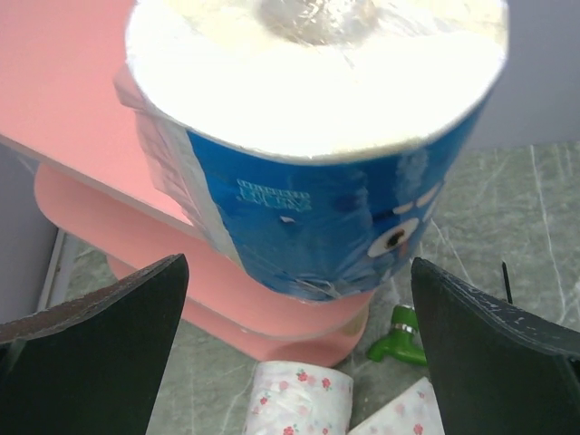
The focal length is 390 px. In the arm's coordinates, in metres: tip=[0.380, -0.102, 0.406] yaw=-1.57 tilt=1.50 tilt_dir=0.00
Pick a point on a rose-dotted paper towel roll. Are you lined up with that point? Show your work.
Rose-dotted paper towel roll: pixel (300, 405)
Where the gripper would land, going straight down: (298, 265)
Gap right in the image ≈ -0.003 m
Gap up in the image ≈ 0.000 m
Image right, in the arm's axes = (cos(yaw), sin(yaw)) = (cos(-1.57), sin(-1.57)) = (0.001, -1.000)
Image up, in the arm's axes = (-sin(yaw), cos(yaw)) = (1.000, 0.001)
Move = gap right * image right + gap up * image up = -0.003 * (0.001, -1.000) + 0.000 * (1.000, 0.001) = (0.000, 0.003) m
Goal = tip + move = (0.380, -0.102) + (0.000, 0.003) = (0.380, -0.099) m
Distance to move = sqrt(0.000^2 + 0.003^2) = 0.003 m
Lined up (within 0.02 m)? 0.003 < 0.02, so yes
